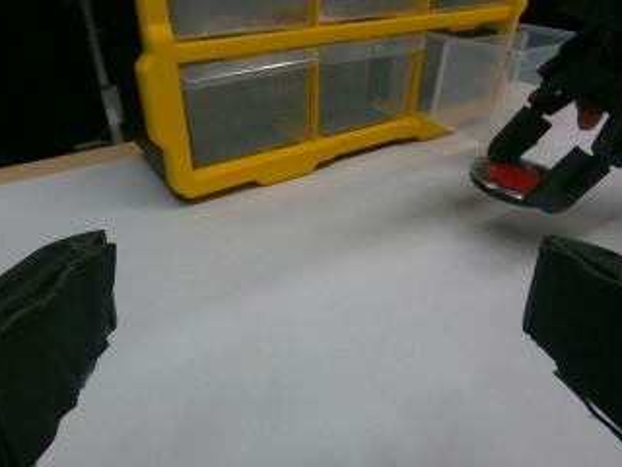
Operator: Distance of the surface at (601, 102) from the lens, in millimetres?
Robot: ~285mm.
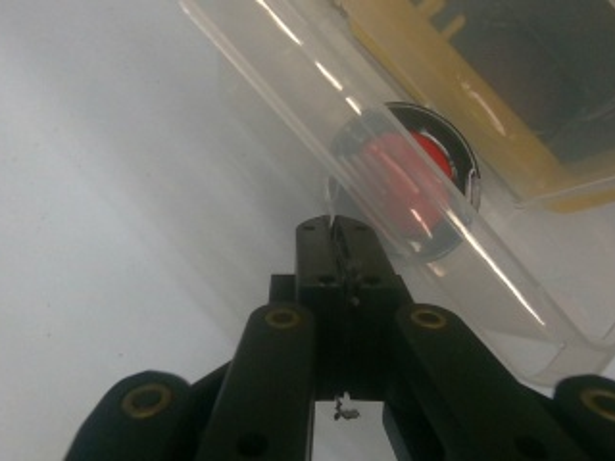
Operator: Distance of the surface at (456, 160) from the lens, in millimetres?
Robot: ~163mm.
